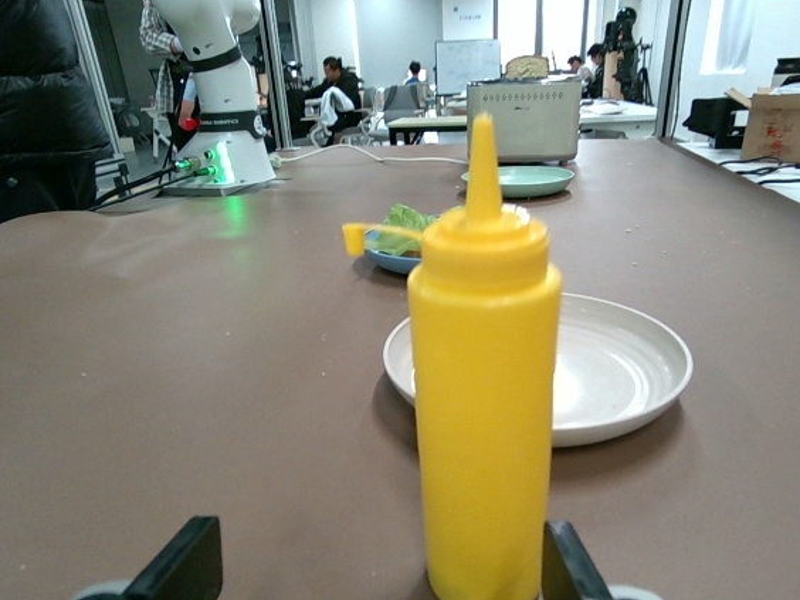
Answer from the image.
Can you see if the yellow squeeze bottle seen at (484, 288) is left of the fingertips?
No
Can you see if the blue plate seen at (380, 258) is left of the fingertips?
Yes
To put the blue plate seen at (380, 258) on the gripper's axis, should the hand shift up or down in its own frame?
Up.
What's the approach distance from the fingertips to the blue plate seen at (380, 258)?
Approx. 0.423 m.
